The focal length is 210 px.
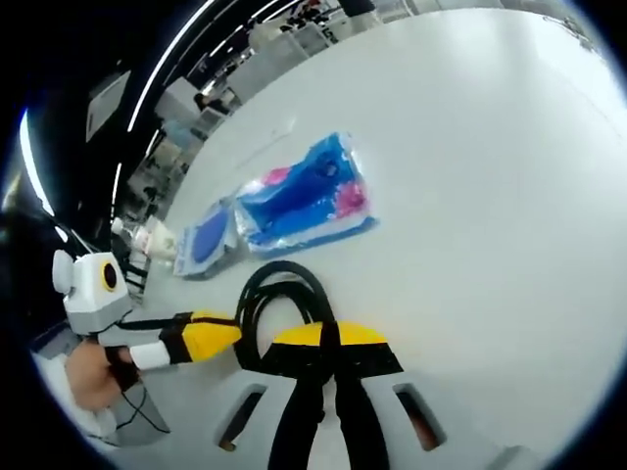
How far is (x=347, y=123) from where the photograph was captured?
0.735 ft

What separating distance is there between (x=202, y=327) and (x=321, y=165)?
0.161 meters

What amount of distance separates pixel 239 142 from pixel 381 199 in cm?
43.7

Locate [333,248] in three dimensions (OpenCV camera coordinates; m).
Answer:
(0.006, 0.015, 0.157)

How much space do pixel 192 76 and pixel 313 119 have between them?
12.648ft

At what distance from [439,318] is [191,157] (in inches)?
191.88

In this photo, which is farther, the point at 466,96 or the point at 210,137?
the point at 210,137

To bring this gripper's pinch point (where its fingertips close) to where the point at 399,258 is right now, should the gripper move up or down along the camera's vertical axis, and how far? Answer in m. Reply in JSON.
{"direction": "up", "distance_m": 0.037}

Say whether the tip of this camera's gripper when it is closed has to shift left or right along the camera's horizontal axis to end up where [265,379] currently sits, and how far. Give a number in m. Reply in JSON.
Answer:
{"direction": "left", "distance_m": 0.032}

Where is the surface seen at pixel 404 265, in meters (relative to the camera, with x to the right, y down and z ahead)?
(0.049, 0.023, 0.121)

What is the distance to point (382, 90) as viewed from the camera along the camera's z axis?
22.2 centimetres

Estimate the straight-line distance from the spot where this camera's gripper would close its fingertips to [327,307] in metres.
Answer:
0.011

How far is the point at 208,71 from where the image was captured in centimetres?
223.9

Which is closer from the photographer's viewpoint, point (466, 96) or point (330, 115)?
point (466, 96)

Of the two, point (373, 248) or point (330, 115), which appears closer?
point (373, 248)

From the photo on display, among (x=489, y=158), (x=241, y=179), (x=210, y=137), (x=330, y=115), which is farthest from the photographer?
(x=210, y=137)

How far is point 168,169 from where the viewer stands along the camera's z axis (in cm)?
375.4

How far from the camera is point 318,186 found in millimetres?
179

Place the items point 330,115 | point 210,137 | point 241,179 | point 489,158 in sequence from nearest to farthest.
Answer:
point 489,158 → point 330,115 → point 241,179 → point 210,137

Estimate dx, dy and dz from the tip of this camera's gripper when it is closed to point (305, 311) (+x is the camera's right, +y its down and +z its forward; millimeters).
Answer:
(-26, 4, 13)

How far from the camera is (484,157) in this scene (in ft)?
0.375

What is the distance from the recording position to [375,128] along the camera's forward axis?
19.2 cm

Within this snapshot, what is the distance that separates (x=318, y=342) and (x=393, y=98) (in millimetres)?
252

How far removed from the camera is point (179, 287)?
12.05 inches

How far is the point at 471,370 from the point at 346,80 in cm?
40.7

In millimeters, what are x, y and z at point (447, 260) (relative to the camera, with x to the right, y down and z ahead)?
(71, 19, 106)

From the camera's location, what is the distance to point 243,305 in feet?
0.559
